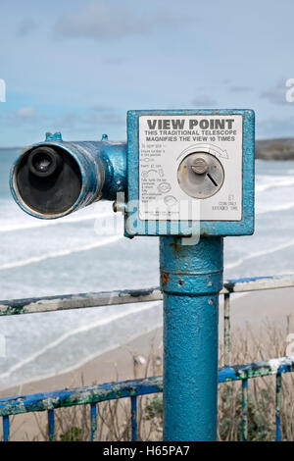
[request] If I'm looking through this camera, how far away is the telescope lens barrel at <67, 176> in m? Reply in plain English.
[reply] The depth is 1.47 meters.
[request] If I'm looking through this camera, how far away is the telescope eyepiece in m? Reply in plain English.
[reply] The depth is 1.46 meters.
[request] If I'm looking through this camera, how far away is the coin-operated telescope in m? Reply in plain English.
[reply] The depth is 1.54 meters.
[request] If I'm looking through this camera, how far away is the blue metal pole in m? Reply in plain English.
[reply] The depth is 1.59 meters.
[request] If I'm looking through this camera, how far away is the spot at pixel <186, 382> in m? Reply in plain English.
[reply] The depth is 1.60 meters.
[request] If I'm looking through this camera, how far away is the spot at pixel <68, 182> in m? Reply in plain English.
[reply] The depth is 1.47 meters.
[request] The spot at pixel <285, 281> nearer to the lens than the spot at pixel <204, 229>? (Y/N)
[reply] N
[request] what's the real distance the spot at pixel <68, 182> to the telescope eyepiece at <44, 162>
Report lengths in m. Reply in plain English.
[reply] Close to 0.05 meters.
